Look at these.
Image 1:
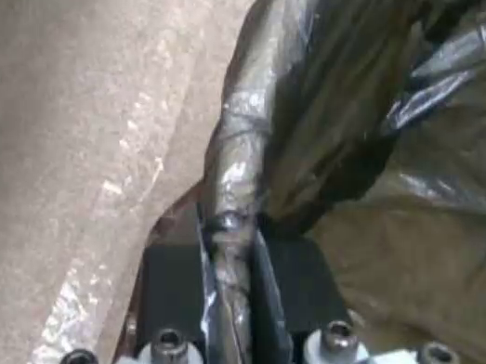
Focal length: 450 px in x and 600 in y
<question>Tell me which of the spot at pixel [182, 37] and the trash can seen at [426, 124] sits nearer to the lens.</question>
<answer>the trash can seen at [426, 124]</answer>
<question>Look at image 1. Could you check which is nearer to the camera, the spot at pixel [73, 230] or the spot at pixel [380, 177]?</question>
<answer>the spot at pixel [380, 177]</answer>
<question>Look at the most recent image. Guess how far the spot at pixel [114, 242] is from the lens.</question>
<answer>about 13.3 in</answer>
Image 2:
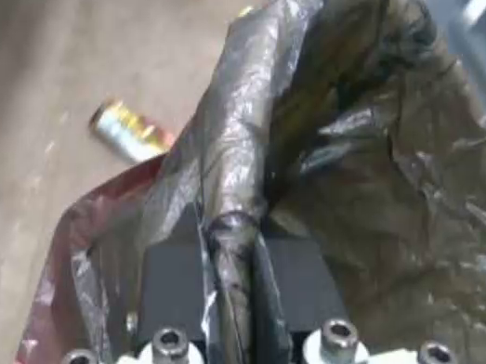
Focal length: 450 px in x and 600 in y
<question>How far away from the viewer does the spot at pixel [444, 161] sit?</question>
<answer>about 8.8 in</answer>
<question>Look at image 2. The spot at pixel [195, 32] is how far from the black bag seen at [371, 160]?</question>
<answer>about 41.2 in</answer>
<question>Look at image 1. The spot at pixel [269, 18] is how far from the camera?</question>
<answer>about 5.7 in</answer>
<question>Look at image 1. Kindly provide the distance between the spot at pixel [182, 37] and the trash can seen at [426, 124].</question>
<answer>about 10.3 in</answer>
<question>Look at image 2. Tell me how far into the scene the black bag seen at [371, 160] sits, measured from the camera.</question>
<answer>about 8.8 in</answer>
